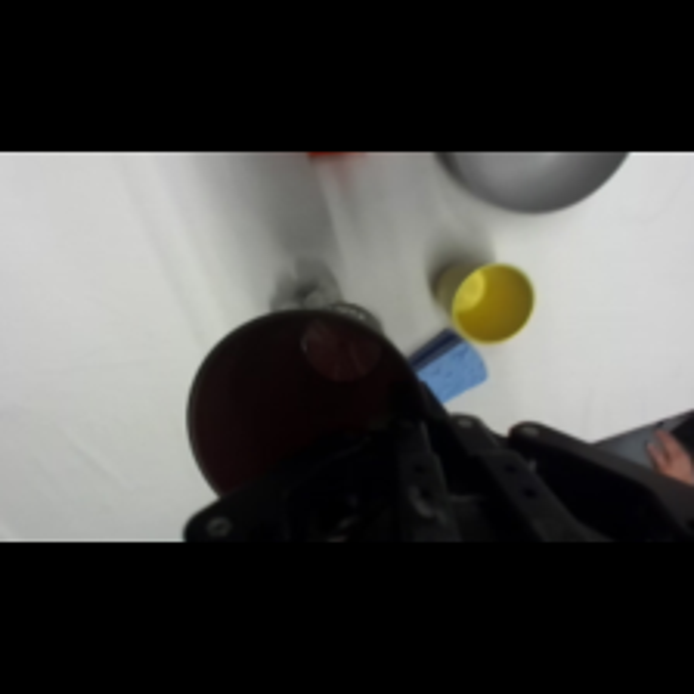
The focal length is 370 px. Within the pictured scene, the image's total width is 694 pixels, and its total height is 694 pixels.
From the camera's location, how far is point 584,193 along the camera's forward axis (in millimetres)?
354

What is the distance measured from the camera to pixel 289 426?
19.7 centimetres

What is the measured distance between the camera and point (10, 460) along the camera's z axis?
455 millimetres

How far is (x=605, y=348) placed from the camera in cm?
47.1

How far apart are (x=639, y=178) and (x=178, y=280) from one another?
50.3cm

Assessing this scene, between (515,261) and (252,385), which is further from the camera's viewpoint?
(515,261)

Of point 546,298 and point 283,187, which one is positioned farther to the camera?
point 546,298

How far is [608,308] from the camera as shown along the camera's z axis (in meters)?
0.452

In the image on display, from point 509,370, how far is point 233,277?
347 millimetres

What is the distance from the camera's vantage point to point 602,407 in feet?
1.651

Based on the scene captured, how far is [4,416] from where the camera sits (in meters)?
0.434

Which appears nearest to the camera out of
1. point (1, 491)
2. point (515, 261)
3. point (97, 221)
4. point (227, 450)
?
point (227, 450)

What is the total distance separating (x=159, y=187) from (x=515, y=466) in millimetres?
400

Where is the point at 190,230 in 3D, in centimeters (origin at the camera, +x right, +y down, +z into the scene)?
(-16.0, -12.3, 38.0)

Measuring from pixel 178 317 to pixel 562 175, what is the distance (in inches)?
16.70

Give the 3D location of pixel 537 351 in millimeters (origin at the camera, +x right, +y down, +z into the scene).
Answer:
(234, 0, 464)

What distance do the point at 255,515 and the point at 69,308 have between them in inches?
16.67

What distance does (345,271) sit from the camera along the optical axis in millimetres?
408

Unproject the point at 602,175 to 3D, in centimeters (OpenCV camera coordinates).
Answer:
(23.7, -16.6, 35.0)

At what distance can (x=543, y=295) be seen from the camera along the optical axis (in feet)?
1.437

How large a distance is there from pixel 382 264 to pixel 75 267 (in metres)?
0.317

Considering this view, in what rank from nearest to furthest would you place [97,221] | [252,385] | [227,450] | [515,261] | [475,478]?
[475,478] < [227,450] < [252,385] < [97,221] < [515,261]

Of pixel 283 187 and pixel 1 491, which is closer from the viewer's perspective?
pixel 283 187
